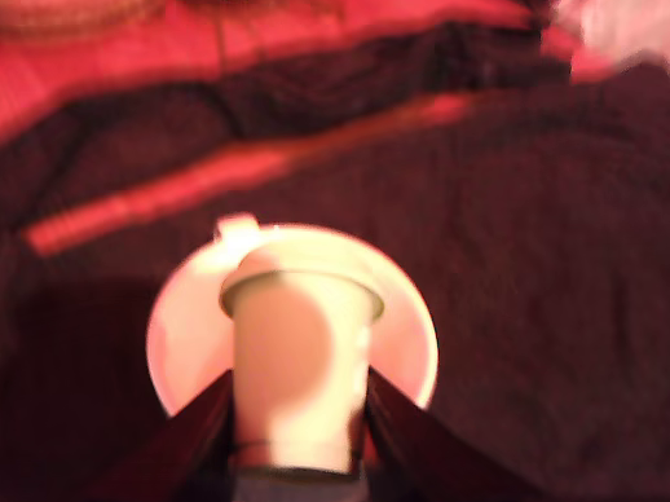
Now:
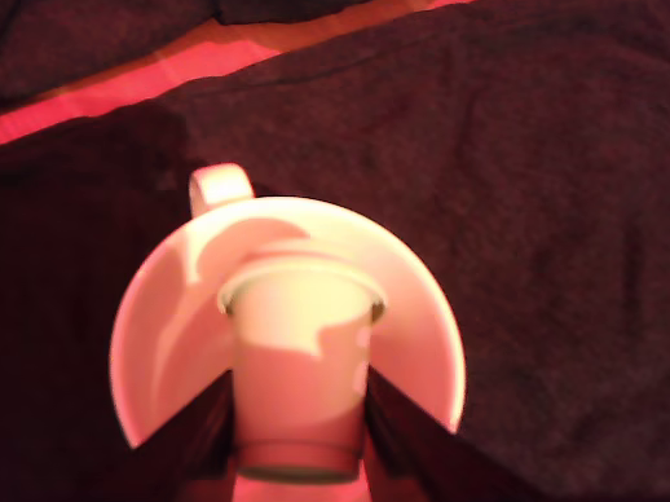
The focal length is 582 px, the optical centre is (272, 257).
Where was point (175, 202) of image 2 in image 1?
hidden
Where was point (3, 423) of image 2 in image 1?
[55, 452]
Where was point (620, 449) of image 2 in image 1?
[629, 468]
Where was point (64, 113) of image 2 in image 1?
[115, 212]
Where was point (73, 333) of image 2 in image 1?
[117, 377]
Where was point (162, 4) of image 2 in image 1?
[195, 128]
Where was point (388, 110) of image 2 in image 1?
[385, 194]
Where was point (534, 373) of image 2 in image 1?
[536, 400]
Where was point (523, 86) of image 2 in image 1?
[502, 170]
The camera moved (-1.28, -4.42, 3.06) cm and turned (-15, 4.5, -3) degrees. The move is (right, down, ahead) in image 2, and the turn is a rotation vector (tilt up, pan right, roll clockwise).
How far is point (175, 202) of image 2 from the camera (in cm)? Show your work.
In image 1: hidden, so can't triangulate
Estimated depth ≈ 23.1 cm
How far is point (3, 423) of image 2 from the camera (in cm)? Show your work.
In image 1: (55, 452)
Lens distortion: small
Without the rotation = (55, 452) rotated by (15, -4.5, 3) degrees = (7, 284)
Shift in y = 284 − 423 = -139 px
Pixels from centre = 284 − 257 = 27 px
Depth = (focal length × move down − pixels from centre × move ahead) ÷ shift = (582 × (-4.42) − 27 × 3.06) ÷ (-139) = (-2572.44 − 82.62) ÷ (-139) = -2655.06 ÷ (-139) = 19.1 cm
